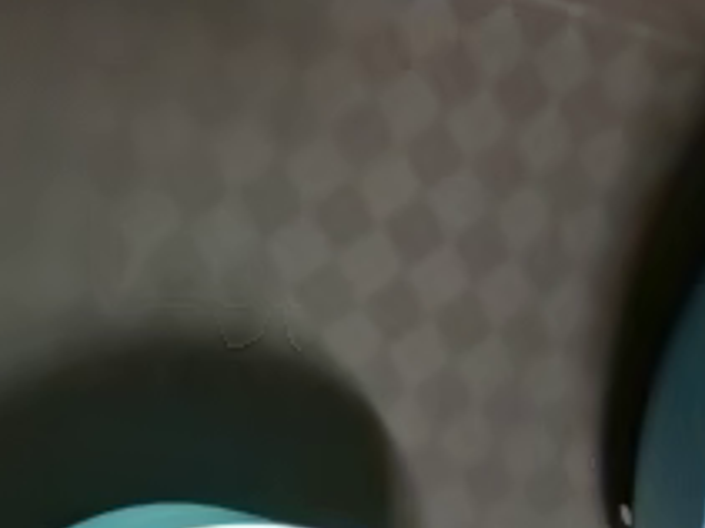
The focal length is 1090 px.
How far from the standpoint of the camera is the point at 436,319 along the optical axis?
10.23 inches

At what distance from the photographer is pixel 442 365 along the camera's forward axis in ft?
0.859

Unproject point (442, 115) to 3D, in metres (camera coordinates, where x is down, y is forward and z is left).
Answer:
(-0.032, 0.254, -0.018)

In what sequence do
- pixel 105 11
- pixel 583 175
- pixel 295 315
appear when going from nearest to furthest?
pixel 105 11 < pixel 295 315 < pixel 583 175

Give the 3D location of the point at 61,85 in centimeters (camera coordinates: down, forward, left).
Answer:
(-3.6, 21.5, 5.8)

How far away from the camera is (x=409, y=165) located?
0.826 feet

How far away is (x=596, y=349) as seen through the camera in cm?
28.0

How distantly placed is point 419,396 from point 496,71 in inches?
2.93

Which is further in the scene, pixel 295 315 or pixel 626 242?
pixel 626 242

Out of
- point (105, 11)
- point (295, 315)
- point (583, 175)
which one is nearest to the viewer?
point (105, 11)

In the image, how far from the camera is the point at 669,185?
0.929ft

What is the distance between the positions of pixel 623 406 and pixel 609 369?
1.1cm

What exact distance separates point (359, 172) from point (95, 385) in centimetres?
7.4

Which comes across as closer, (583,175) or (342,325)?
(342,325)

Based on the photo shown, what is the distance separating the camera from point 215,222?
0.764 feet

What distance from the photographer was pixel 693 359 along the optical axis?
264 mm

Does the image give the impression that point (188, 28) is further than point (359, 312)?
No

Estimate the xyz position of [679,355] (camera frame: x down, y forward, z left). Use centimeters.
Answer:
(2.2, 27.2, -7.3)

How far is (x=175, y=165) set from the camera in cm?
22.7

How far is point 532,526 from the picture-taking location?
27.9cm

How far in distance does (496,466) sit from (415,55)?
99 mm

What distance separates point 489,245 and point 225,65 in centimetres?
7.6

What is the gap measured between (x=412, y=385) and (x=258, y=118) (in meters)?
0.072
